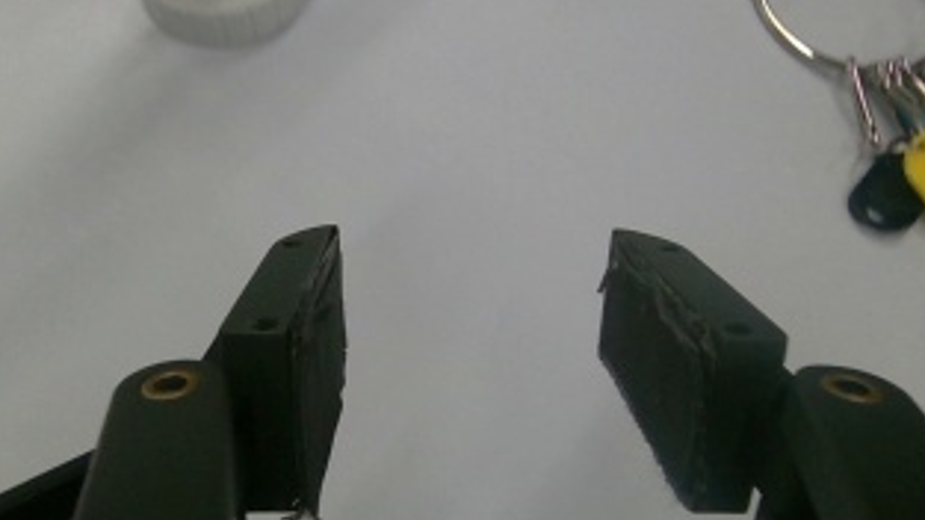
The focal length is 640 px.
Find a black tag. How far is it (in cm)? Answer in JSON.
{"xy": [885, 202], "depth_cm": 21.4}
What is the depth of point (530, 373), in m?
0.19
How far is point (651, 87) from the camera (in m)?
0.23
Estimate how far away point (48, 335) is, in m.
0.18
